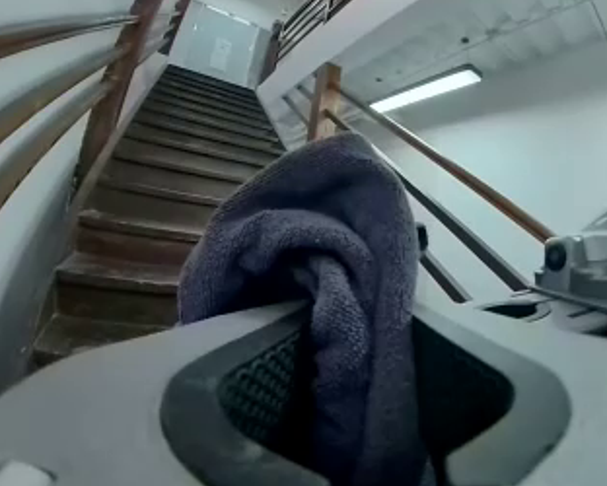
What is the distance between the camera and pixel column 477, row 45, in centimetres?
155.5 cm
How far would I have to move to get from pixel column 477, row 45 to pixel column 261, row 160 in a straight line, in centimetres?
184.2 cm
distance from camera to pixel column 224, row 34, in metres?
4.656 m
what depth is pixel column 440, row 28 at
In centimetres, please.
148.7 cm
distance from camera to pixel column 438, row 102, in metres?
2.415 m
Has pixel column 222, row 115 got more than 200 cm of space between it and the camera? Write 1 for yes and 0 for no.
1
